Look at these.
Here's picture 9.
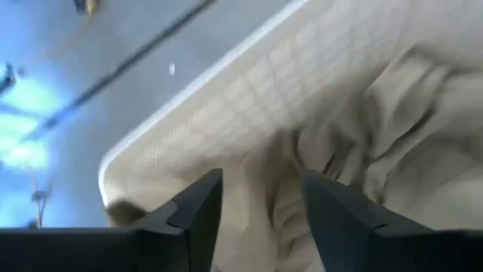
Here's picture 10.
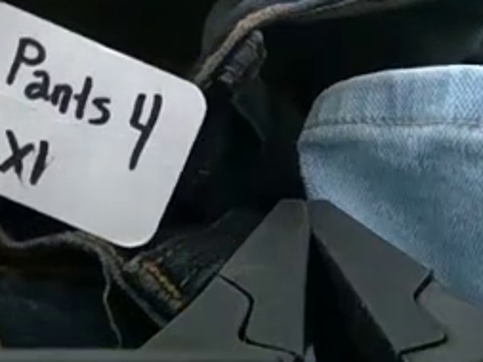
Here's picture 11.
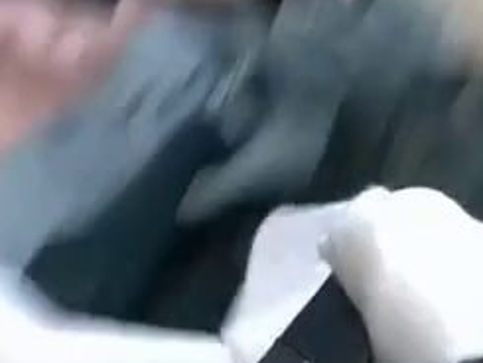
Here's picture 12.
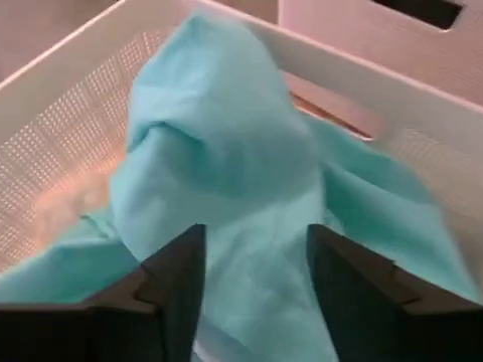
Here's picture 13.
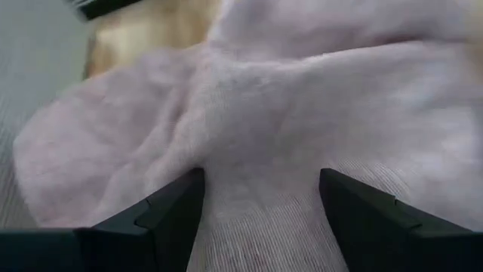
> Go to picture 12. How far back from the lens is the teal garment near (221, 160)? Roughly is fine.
approx. 16 centimetres
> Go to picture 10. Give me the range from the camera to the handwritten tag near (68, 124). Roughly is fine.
approx. 13 centimetres
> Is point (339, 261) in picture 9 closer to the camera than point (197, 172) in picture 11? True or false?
true
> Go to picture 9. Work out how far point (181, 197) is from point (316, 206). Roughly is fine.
approx. 5 centimetres
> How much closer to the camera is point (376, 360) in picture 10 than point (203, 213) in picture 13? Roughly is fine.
4 centimetres
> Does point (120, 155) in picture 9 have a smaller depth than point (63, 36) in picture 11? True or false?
true
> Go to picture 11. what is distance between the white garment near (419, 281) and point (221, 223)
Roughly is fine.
approx. 26 centimetres
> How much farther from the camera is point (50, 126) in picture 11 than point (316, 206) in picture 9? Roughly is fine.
40 centimetres
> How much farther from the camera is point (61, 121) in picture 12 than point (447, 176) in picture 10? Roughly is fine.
9 centimetres
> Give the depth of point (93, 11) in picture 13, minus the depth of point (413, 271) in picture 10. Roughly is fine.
27 centimetres
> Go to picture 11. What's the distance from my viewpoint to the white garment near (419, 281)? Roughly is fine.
approx. 8 centimetres
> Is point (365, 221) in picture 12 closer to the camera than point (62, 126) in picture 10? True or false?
false
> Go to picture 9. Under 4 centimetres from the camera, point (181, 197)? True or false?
false
